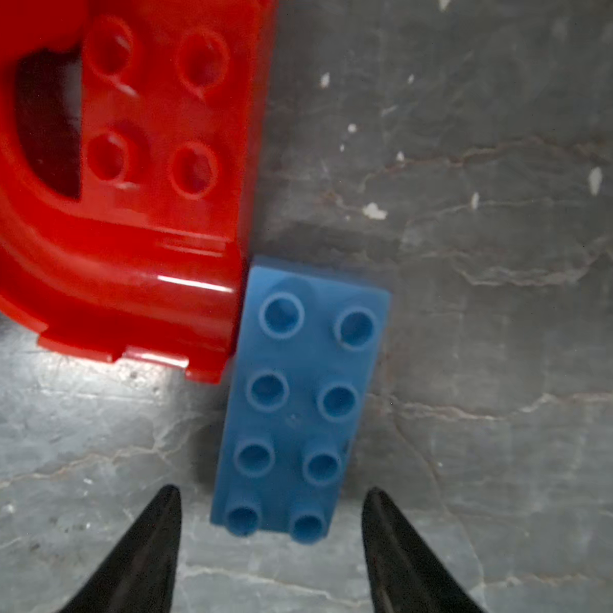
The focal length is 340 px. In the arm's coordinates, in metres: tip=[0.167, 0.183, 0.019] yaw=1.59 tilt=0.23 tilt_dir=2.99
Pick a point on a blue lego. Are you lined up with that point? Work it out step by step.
Blue lego: at (313, 317)
Going straight down, the gripper lands at: (282, 503)
Offset right in the image ≈ 0.007 m
Offset up in the image ≈ 0.052 m
Image right, in the arm's axes = (cos(yaw), sin(yaw)) = (cos(1.59), sin(1.59)) = (-0.019, 1.000)
Image up, in the arm's axes = (-sin(yaw), cos(yaw)) = (-1.000, -0.019)
Move = offset right × image right + offset up × image up = 0.007 × (-0.019, 1.000) + 0.052 × (-1.000, -0.019) = (-0.052, 0.006) m
Goal = tip + move = (0.167, 0.183) + (-0.052, 0.006) = (0.115, 0.189) m
Distance to move = √((-0.052)² + 0.006²) = 0.052 m
Lined up (within 0.02 m)? 0.052 ≥ 0.02, so no
